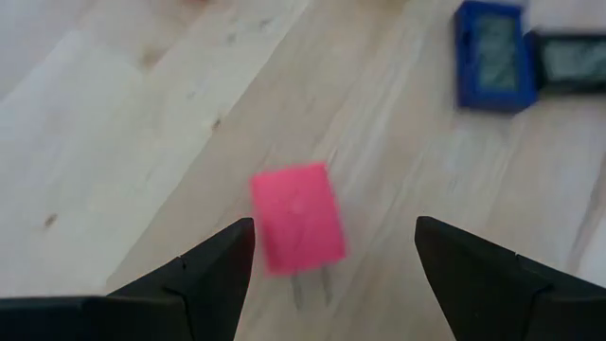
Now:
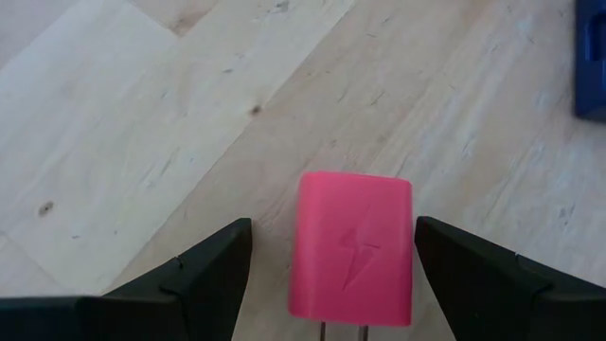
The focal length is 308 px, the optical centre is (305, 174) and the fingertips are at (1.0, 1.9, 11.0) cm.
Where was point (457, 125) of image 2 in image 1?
[373, 122]
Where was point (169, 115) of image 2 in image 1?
[146, 134]
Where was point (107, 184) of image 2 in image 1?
[100, 194]
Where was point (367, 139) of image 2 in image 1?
[307, 138]
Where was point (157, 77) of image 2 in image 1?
[132, 105]
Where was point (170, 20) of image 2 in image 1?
[138, 57]
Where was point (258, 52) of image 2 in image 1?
[214, 77]
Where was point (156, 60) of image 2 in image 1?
[130, 91]
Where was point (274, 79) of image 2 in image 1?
[229, 97]
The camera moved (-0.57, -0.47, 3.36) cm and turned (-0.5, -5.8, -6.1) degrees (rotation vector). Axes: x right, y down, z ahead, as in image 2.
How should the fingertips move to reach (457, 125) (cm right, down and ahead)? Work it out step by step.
Match in image 1: (373, 122)
Lens distortion: small
With the camera's turn undone = (373, 122) rotated by (0.5, 5.8, 6.1) degrees = (412, 127)
Shift in x = 412 - 457 = -45 px
Pixels from centre = 412 - 305 = 107 px
Depth = (focal length × move right - pixels from centre × move ahead) / shift = (308 × (-0.57) - 107 × 3.36) / (-45) = (-175.56 - 359.52) / (-45) = -535.08 / (-45) = 11.9 cm
Right of the camera = (x - centre x) × depth / focal length = (457 - 305) × 11.9 / 308 = 5.9 cm
Down from the camera = (y - centre y) × depth / focal length = (125 - 174) × 11.9 / 308 = -1.9 cm
From the fingertips = (right, down, depth) - fingertips = (5.9, -1.9, 11.9) - (1.0, 1.9, 11.0) = (4.9, -3.8, 0.9) cm
Would closing now pinch that exact spot? no
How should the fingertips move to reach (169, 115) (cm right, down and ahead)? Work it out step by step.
Match in image 1: (146, 134)
Lens distortion: small
With the camera's turn undone = (146, 134) rotated by (0.5, 5.8, 6.1) degrees = (188, 119)
Shift in x = 188 - 169 = 19 px
Pixels from centre = 188 - 305 = -117 px
Depth = (focal length × move right - pixels from centre × move ahead) / shift = (308 × (-0.57) - (-117) × 3.36) / 19 = (-175.56 - (-393.12)) / 19 = 217.56 / 19 = 11.5 cm
Right of the camera = (x - centre x) × depth / focal length = (169 - 305) × 11.5 / 308 = -5.1 cm
Down from the camera = (y - centre y) × depth / focal length = (115 - 174) × 11.5 / 308 = -2.2 cm
From the fingertips = (right, down, depth) - fingertips = (-5.1, -2.2, 11.5) - (1.0, 1.9, 11.0) = (-6.1, -4.1, 0.5) cm
Would closing now pinch that exact spot? no
